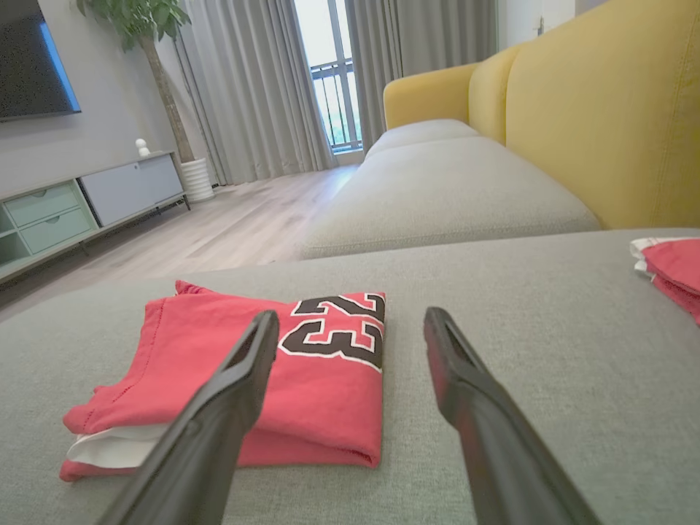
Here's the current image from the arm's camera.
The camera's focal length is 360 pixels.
The estimated depth of the spot at pixel (515, 89) from the camera is 1.3m.
From the lens, the spot at pixel (458, 234) is about 0.6m away.
How much farther the spot at pixel (387, 48) is than the spot at pixel (214, 490) from the camera: 3.3m.
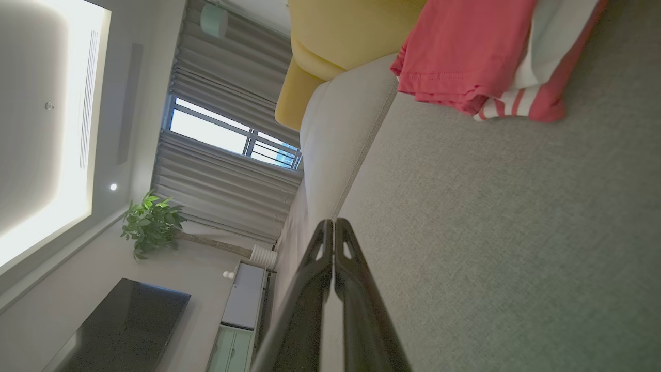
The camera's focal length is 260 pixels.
The estimated depth of the spot at pixel (160, 44) from the camera is 2.9m.
From the lens, the spot at pixel (93, 264) is about 2.6m away.
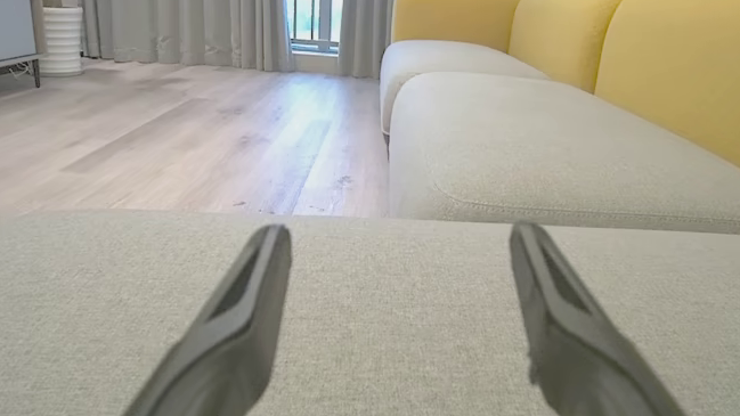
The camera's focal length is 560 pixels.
The estimated depth of the spot at pixel (391, 52) from the camera is 2.4m.
From the lens, the spot at pixel (539, 209) is about 0.7m away.
